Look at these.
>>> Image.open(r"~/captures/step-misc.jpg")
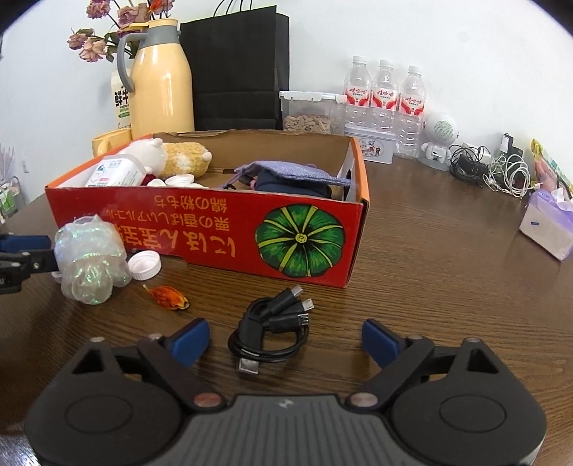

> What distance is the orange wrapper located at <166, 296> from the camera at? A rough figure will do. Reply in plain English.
Estimated at 17 cm.
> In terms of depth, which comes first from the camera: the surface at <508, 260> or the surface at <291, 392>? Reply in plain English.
Going with the surface at <291, 392>.
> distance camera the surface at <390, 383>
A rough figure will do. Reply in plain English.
Estimated at 6 cm.
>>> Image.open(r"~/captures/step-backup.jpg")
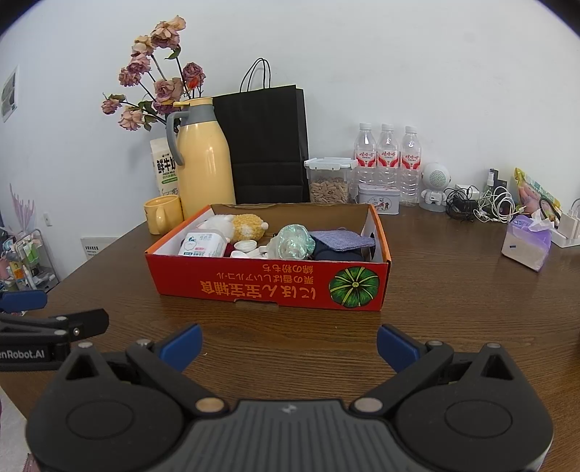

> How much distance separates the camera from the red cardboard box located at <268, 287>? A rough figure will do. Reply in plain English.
Maybe 33 cm.
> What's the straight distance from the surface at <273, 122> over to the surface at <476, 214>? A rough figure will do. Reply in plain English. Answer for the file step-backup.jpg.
roughly 60 cm
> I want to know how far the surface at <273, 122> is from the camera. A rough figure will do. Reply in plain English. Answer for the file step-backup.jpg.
The surface at <273, 122> sits about 61 cm away.
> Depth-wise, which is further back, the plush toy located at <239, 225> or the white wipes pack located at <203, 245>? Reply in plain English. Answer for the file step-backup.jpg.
The plush toy.
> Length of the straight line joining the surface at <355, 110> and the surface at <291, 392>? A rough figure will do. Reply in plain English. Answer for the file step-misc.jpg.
It's about 56 cm.
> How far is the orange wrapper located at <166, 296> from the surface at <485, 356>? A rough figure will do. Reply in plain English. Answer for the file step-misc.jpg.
That's roughly 18 cm.
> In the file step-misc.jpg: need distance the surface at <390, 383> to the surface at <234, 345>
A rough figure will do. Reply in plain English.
Just about 10 cm.
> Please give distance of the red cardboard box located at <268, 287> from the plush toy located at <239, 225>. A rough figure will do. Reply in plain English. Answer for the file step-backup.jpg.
I'd say 19 cm.
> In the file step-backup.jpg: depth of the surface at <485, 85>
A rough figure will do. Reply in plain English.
Maybe 50 cm.
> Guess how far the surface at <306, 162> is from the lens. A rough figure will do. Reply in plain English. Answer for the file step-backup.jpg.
Somewhere near 64 cm.
